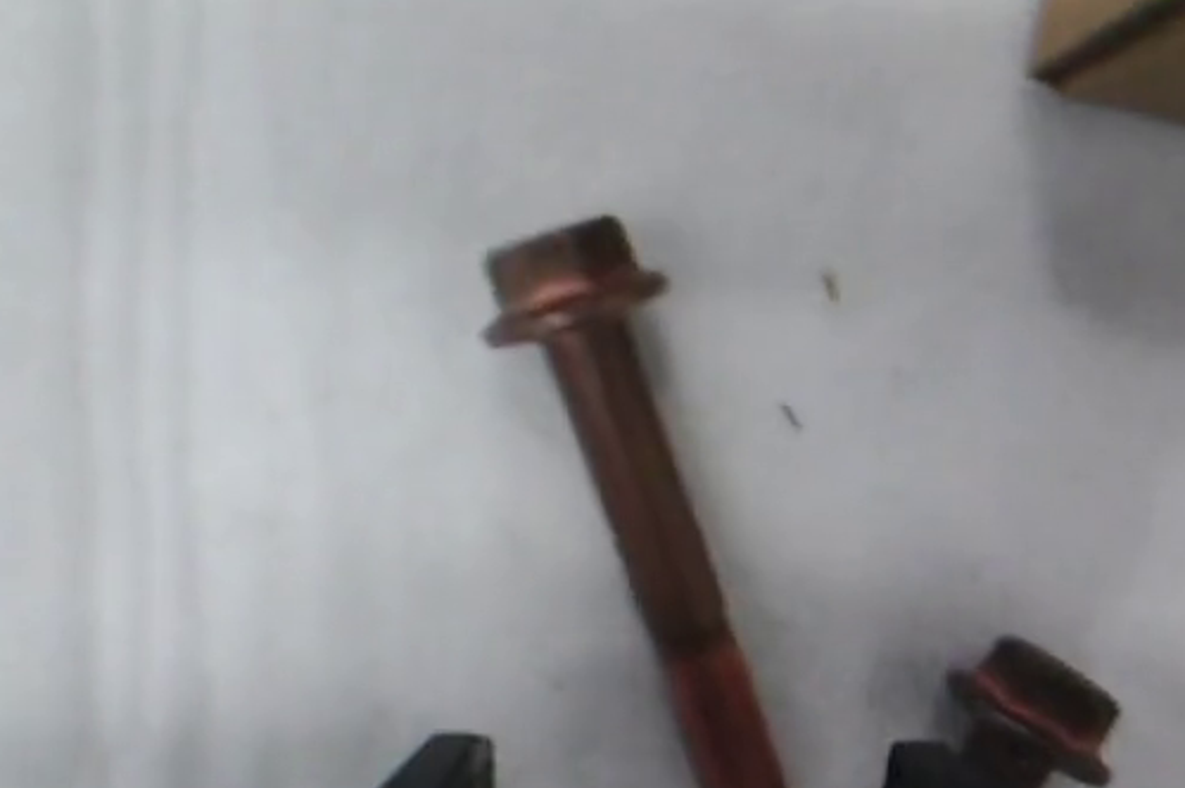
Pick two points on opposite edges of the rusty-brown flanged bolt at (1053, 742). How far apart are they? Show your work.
Real size ≈ 2.1 cm
Edge pixels: (976, 669), (1100, 786)
Apparent size = √((1100 − 976)² + (786 − 669)²) = 170 px
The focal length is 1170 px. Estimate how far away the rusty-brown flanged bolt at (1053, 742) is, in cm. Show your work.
Depth = focal length × real size / apparent size = 1170 × 2.1 / 170 = 14.5 cm
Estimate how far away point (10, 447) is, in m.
0.128
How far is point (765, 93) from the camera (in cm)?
13.4
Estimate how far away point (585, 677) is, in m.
0.140
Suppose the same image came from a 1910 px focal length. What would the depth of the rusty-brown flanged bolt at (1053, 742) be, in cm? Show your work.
Depth = focal length × real size / apparent size = 1910 × 2.1 / 170 = 23.6 cm
